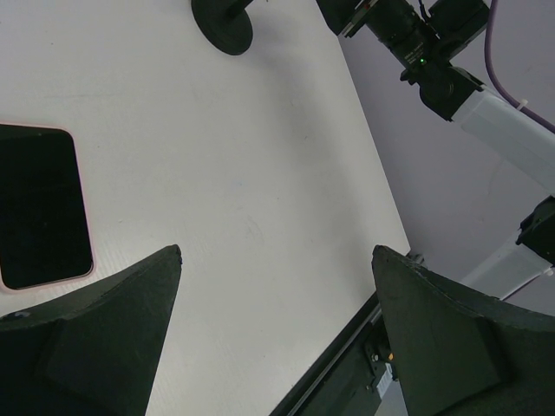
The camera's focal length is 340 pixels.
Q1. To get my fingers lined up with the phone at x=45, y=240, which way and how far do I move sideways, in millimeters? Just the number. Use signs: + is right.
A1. -207

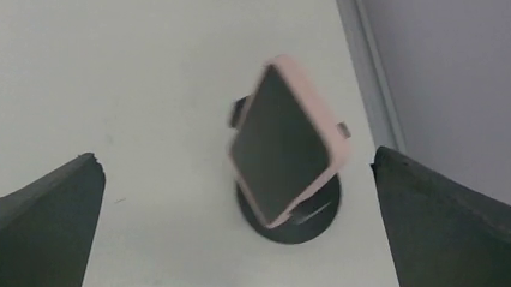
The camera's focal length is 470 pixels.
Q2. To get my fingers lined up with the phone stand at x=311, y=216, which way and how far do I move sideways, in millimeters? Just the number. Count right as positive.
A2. 72

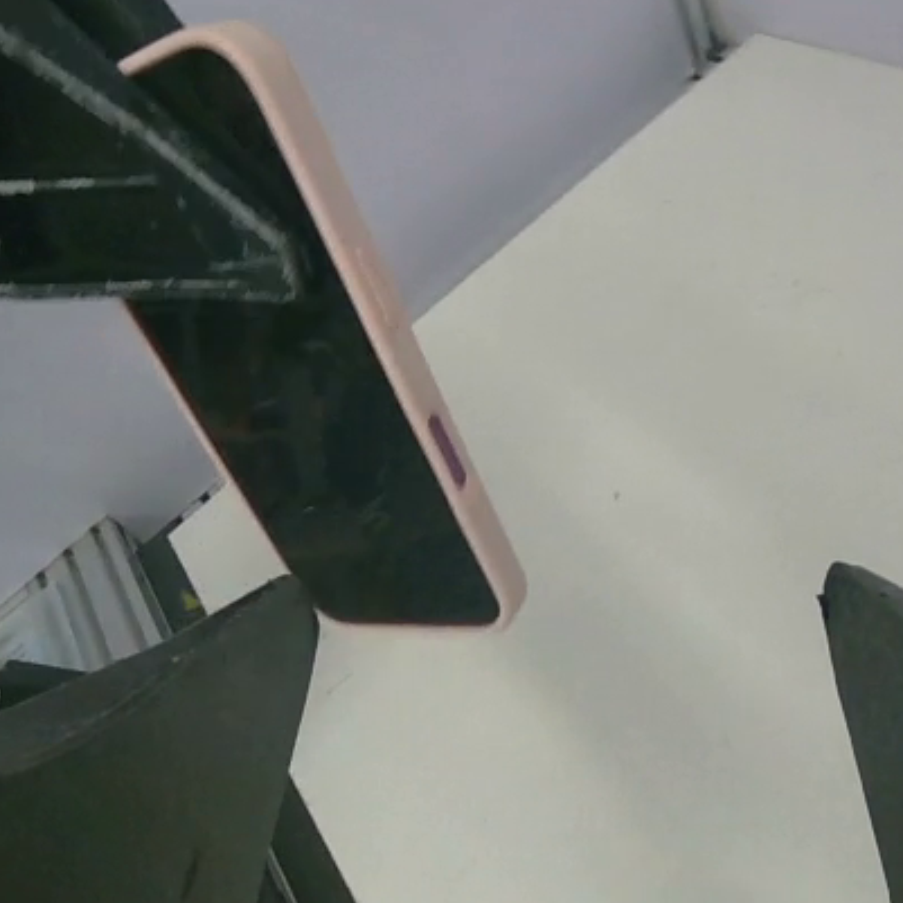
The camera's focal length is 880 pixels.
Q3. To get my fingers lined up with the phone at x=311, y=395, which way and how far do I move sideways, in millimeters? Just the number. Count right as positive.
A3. -59

